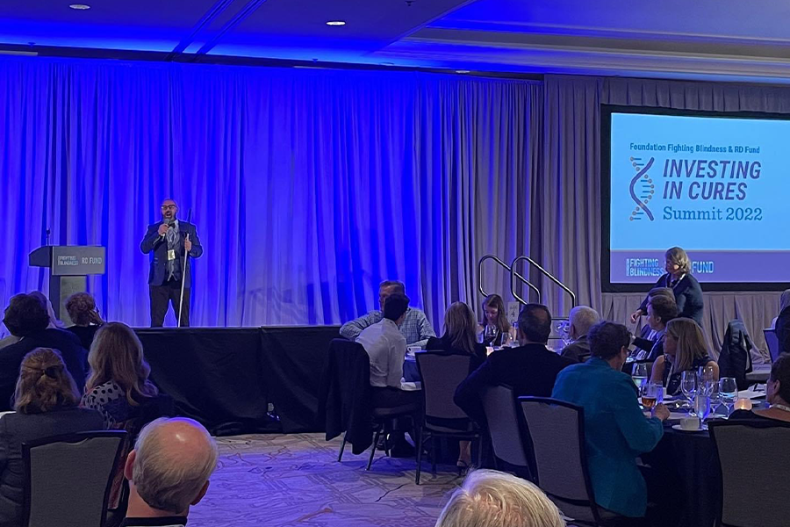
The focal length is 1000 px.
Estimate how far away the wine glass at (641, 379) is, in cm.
526.6
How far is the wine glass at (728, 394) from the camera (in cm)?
473.8
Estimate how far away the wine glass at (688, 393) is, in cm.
463.3
